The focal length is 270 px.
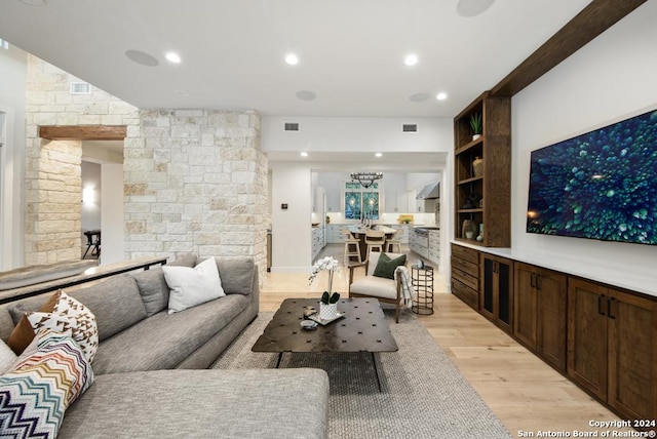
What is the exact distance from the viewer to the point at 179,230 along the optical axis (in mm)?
4215

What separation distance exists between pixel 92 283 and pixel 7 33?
2.40 m

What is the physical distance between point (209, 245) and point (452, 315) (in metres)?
3.63

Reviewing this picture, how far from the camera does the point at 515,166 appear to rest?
3.29 m

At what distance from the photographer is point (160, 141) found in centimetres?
419

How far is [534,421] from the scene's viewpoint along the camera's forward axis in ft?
5.51

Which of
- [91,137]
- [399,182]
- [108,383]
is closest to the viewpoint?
[108,383]

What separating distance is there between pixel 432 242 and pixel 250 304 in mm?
5208

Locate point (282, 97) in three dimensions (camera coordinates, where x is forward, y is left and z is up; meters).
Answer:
(3.71, 0.64, 1.70)

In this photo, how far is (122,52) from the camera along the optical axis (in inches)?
107

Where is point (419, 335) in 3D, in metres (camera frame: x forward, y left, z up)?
(2.83, -0.96, -1.24)

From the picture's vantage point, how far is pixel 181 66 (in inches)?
116

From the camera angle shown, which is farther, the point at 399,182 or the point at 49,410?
the point at 399,182

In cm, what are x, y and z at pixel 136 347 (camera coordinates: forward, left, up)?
(172, 124, -83)

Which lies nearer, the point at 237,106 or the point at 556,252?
the point at 556,252

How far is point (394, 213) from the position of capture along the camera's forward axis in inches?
425

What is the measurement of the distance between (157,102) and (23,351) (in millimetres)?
3689

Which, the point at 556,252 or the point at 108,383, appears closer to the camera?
the point at 108,383

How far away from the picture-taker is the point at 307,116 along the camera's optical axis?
439cm

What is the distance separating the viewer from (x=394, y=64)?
111 inches

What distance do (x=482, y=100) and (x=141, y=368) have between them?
4383mm

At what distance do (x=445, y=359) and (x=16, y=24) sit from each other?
15.5ft

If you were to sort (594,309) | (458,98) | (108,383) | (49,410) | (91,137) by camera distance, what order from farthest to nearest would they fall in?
(91,137), (458,98), (594,309), (108,383), (49,410)
